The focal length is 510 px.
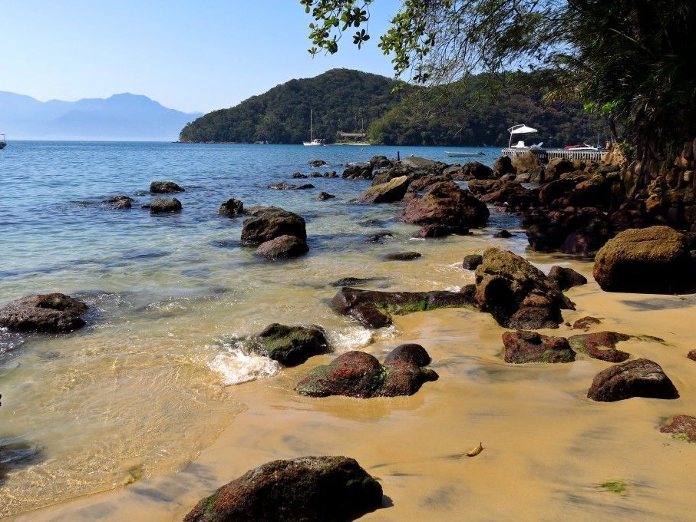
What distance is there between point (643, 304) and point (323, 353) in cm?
505

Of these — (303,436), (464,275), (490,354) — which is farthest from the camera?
(464,275)

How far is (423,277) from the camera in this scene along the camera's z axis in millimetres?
11004

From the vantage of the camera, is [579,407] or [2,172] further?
[2,172]

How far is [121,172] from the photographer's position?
48227 millimetres

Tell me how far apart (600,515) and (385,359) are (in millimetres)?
3599

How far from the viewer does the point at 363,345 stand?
23.8 ft

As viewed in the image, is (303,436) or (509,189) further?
(509,189)

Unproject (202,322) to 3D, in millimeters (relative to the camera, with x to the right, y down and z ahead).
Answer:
(-2349, 1001, 8166)

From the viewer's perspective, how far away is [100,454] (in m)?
4.48

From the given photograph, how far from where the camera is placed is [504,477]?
142 inches

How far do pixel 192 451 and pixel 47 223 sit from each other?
17496 mm

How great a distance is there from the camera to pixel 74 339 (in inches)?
292

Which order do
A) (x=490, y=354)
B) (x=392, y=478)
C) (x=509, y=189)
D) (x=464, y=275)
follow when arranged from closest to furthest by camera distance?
(x=392, y=478), (x=490, y=354), (x=464, y=275), (x=509, y=189)

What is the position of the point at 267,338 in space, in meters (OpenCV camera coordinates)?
(-1.12, 1.09, 7.05)

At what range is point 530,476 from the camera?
11.9ft

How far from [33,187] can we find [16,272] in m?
23.6

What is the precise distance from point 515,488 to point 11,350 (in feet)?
22.5

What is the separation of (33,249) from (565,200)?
17620 mm

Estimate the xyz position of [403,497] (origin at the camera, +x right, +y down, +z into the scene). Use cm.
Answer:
(37, 158, 340)

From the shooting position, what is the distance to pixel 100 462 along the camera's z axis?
171 inches

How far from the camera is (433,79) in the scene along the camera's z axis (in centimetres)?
1004

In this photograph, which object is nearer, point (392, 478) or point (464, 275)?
point (392, 478)
